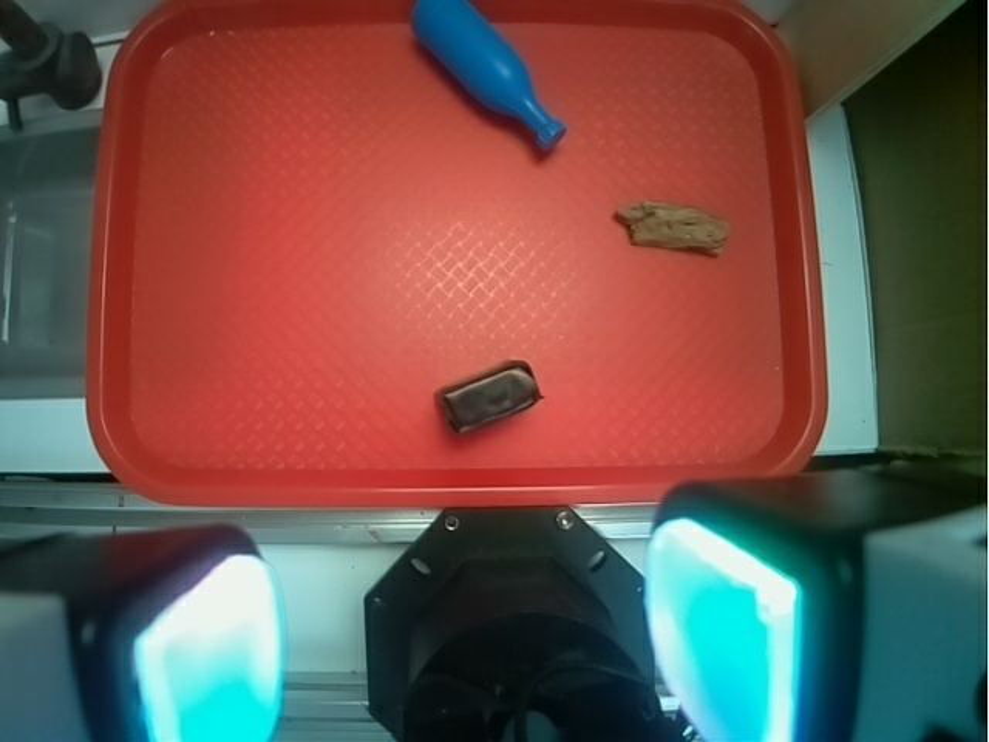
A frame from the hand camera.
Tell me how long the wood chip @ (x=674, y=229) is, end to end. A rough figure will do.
7cm
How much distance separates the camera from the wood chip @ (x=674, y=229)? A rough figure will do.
29cm
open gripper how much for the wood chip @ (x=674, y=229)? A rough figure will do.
3cm
